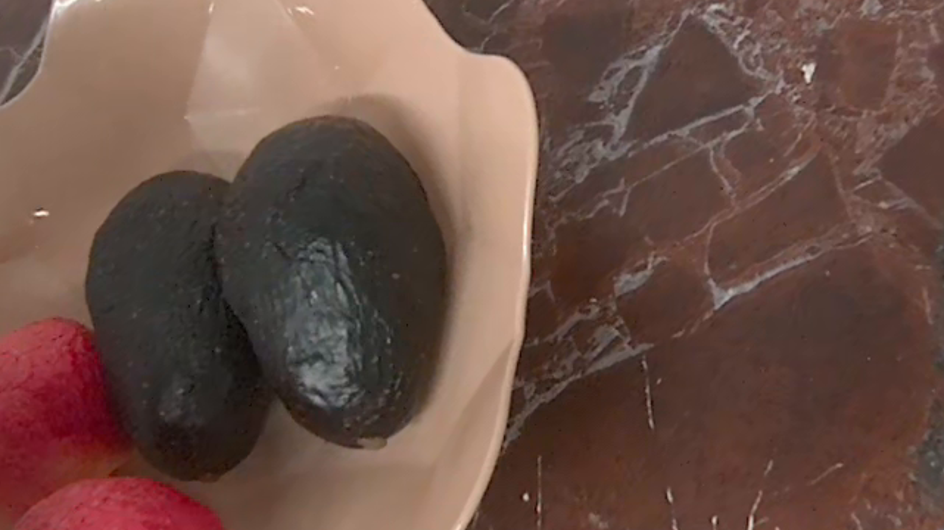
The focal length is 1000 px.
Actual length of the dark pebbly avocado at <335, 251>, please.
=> 8.4 centimetres
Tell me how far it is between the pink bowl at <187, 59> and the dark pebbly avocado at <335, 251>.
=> 13.0 centimetres
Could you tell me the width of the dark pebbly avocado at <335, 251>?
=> 5.8 centimetres
